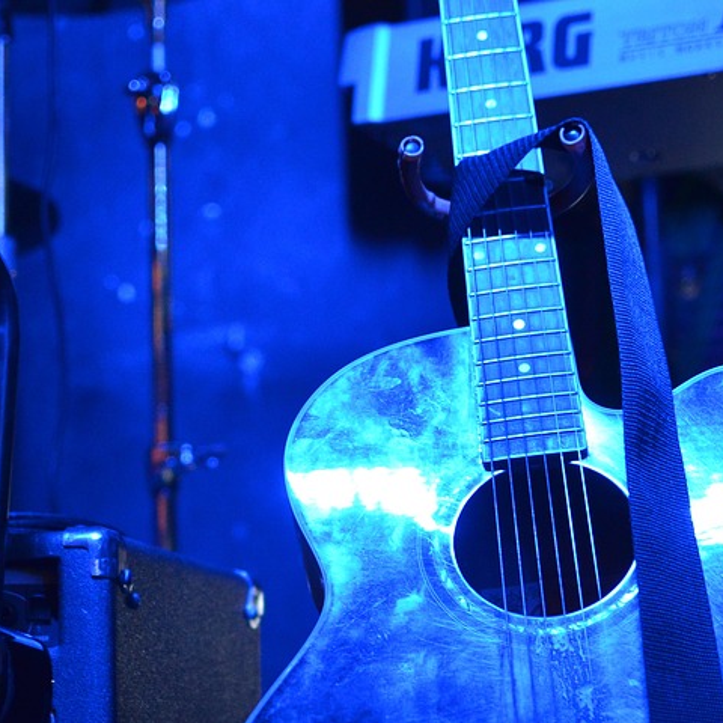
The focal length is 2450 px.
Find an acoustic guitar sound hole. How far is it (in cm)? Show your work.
Position in the image: (544, 536)
Opposite edges: (452, 549), (631, 526)
Span in the image = sqrt((631 - 452)^2 + (549 - 526)^2) = 180 px
Actual span: about 10.3 cm
Distance = focal length * actual span / span in the image = 2450 * 10.3 / 180 = 140.2 cm
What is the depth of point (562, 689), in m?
1.33
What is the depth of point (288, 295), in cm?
265.4
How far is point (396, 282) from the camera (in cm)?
262.3
